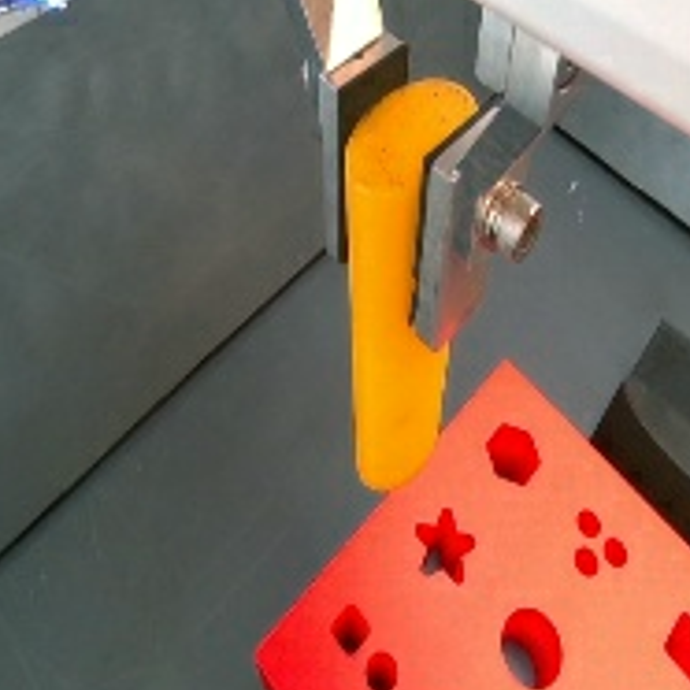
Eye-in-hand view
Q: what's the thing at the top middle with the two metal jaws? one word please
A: gripper
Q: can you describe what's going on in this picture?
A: a metal gripper is holding a yellow-orange peg upright near a red block with variously shaped holes, over a dark gray surface.
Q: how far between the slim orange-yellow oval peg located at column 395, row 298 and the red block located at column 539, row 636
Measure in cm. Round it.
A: About 26 centimetres, straight-line.
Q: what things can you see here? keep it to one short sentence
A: there's a metal gripper, a yellow-orange peg, a red block with holes, a dark object at the right edge and a gray surface.
